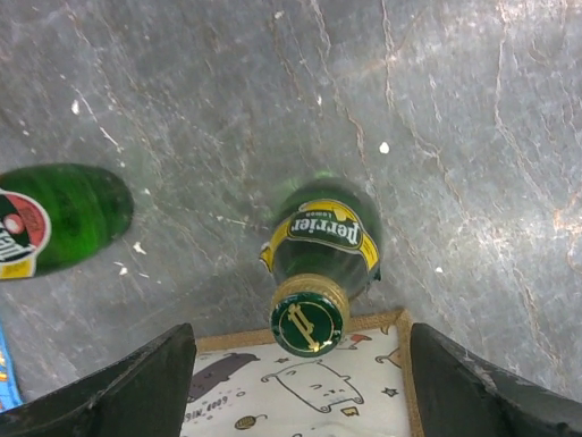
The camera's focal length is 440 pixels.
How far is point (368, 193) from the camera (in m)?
0.317
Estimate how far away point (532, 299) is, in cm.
32.8
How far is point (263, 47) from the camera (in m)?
0.294
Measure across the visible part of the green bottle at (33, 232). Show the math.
Real size ≈ 6.4 cm
Opposite edges: (27, 168), (37, 275)
Size in the image = √((37 - 27)² + (275 - 168)²) = 107 px
